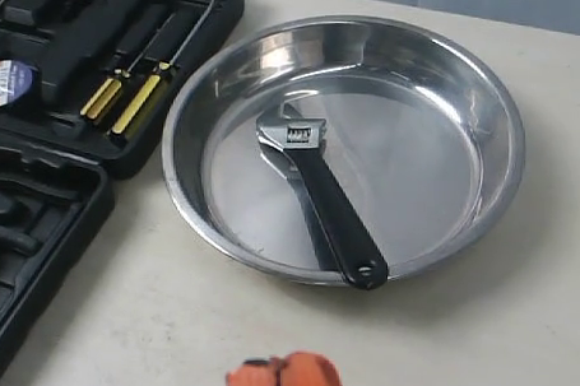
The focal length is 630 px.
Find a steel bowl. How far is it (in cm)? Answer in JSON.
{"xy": [425, 153], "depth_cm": 45.0}
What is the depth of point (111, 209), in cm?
43.7
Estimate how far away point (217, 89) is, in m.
0.470
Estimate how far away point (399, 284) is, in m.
0.391
